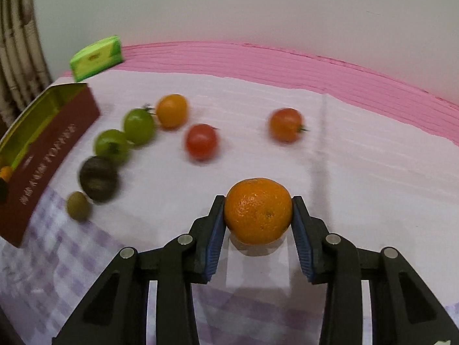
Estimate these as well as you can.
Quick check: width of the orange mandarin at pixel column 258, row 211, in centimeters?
About 3.7 centimeters.

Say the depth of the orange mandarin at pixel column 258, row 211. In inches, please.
3.8 inches.

